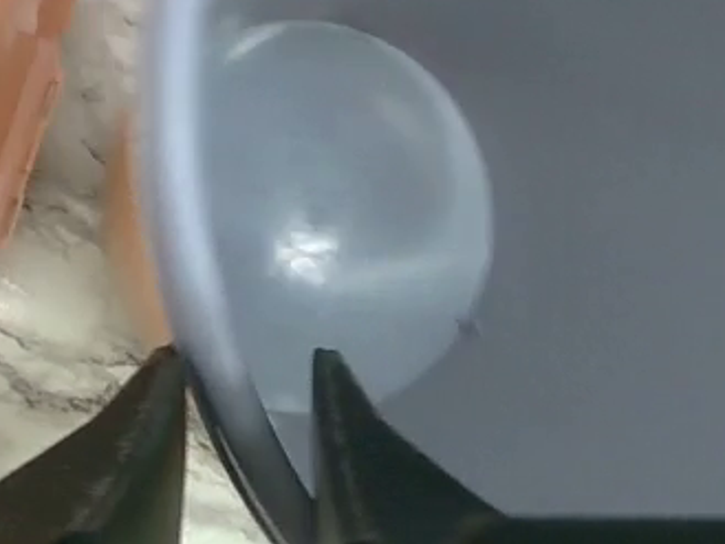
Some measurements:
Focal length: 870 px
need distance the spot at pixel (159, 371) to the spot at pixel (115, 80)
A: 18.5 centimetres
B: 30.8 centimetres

B

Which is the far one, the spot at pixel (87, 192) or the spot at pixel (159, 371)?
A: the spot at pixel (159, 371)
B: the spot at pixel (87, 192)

B

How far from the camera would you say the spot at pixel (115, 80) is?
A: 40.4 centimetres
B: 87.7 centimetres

A

